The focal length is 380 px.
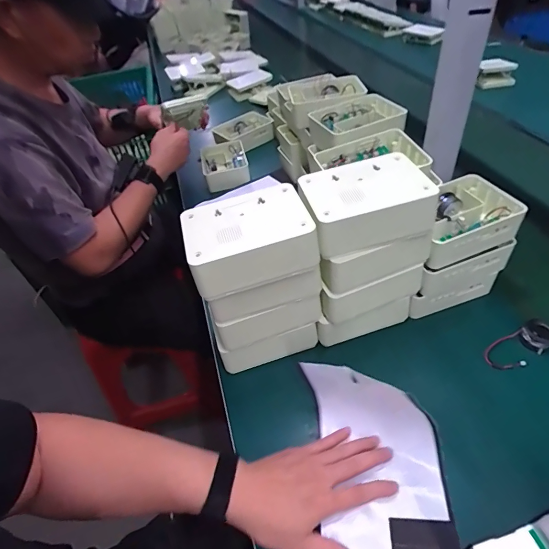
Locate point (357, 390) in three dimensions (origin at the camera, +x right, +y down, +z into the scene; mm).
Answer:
(108, 151, 494)

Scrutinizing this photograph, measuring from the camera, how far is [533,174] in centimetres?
80.6

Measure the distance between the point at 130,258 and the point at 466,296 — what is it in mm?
678

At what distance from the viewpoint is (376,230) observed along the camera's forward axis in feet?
1.392

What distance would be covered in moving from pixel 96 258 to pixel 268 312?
15.33 inches

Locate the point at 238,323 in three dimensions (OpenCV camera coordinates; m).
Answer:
(-0.045, 0.061, 0.472)

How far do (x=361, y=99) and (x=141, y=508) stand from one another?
2.260 feet

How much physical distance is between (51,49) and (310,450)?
682 mm

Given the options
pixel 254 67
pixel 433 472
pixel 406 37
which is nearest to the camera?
pixel 433 472

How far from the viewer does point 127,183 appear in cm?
73.6

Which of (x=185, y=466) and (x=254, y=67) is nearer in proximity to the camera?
(x=185, y=466)

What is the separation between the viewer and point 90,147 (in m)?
0.757

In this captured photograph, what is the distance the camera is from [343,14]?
1.771 metres

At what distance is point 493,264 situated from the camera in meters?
0.534

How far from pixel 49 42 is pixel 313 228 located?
0.503 metres

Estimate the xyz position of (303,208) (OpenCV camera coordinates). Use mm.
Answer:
(32, -72, 419)

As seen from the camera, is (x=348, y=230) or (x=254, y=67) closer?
(x=348, y=230)

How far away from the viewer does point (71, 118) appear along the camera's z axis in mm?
755

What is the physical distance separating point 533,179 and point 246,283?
2.373ft

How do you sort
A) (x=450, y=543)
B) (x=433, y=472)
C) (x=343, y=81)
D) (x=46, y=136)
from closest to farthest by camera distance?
(x=450, y=543)
(x=433, y=472)
(x=46, y=136)
(x=343, y=81)

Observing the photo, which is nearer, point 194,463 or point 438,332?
point 194,463

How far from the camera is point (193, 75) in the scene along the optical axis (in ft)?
4.847

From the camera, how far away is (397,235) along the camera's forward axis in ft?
1.436
